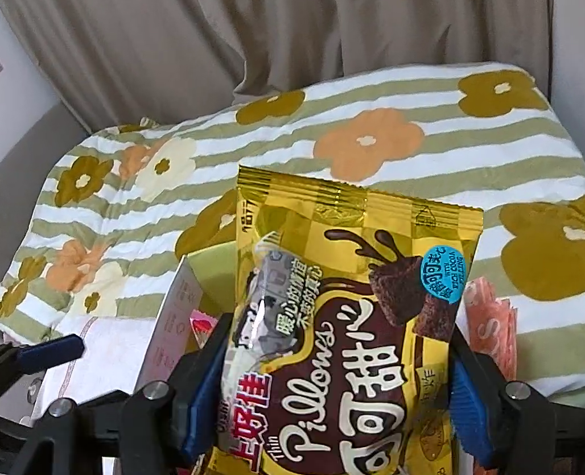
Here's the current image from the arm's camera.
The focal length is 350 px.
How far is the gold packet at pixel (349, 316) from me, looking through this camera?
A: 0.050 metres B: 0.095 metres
B
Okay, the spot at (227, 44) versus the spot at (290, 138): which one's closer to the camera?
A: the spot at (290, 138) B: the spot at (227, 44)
A
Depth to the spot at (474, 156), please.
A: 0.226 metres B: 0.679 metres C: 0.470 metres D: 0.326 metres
B
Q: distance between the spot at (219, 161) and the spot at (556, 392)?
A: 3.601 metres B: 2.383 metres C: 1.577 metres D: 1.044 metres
D
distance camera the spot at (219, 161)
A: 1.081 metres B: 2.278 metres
A
